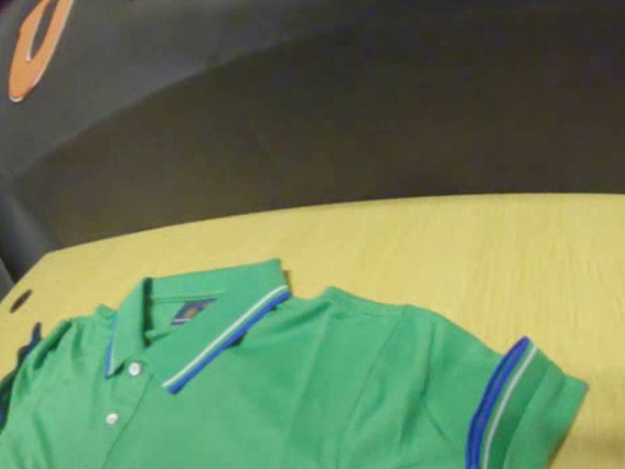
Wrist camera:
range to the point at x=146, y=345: 0.30 m
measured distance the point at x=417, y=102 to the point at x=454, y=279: 0.16 m
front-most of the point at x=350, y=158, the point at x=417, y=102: the point at x=417, y=102
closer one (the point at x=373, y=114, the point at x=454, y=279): the point at x=454, y=279
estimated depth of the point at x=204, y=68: 0.35 m
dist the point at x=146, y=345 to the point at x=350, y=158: 0.23 m
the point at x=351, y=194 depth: 0.39 m
